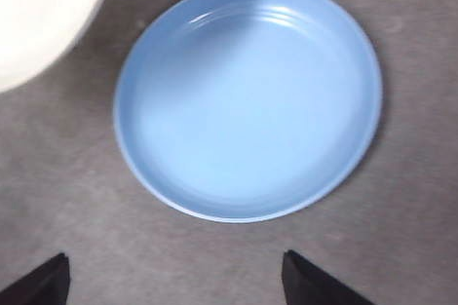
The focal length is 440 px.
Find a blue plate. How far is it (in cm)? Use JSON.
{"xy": [248, 94], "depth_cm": 35.7}
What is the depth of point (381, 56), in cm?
34.8
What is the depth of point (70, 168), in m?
0.377
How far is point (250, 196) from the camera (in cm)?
32.9
